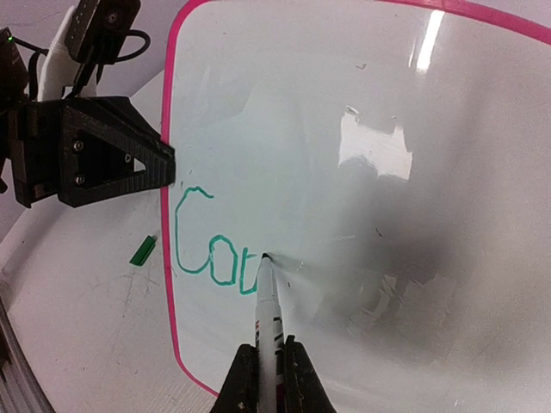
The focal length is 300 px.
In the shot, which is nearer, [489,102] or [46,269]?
[489,102]

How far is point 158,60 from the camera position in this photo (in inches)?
26.10

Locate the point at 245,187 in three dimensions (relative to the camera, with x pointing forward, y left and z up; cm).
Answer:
(13.6, 1.1, 0.9)

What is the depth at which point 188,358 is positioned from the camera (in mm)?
214

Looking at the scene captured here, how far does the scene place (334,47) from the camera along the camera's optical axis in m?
0.098

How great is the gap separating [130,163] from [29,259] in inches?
15.86

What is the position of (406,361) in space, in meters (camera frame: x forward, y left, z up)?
(0.121, -0.067, -0.075)

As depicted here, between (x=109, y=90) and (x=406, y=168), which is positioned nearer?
(x=406, y=168)

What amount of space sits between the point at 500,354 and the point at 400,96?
12.3 cm

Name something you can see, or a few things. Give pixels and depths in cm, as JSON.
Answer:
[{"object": "white marker", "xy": [268, 300], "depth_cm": 11.4}]

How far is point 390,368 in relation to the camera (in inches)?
5.00

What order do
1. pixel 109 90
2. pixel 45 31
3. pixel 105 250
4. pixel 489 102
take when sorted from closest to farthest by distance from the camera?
1. pixel 489 102
2. pixel 105 250
3. pixel 45 31
4. pixel 109 90

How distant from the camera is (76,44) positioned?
0.135 meters

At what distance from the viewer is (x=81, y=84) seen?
6.48 inches

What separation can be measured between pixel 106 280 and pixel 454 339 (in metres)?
0.376

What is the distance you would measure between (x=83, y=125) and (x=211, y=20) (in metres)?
0.093

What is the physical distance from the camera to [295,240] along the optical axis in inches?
5.18

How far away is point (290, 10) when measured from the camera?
0.100 meters
